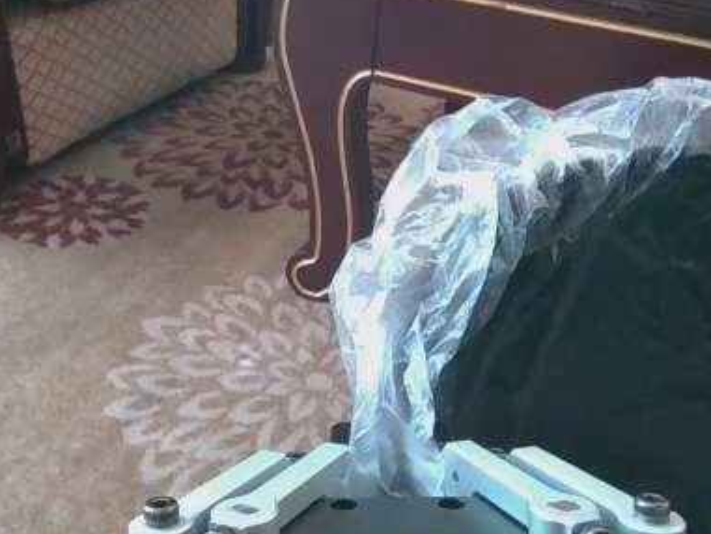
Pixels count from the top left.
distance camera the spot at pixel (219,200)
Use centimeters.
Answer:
Looks like 116.2 cm.
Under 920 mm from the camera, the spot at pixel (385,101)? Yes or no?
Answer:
no
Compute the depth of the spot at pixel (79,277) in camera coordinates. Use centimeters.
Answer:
Depth: 95.4 cm.
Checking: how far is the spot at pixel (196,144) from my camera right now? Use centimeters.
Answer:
The camera is 132.2 cm from the spot at pixel (196,144).
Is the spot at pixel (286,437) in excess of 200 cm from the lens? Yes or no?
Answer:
no
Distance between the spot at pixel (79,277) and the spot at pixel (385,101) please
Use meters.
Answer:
The distance is about 0.836 m.
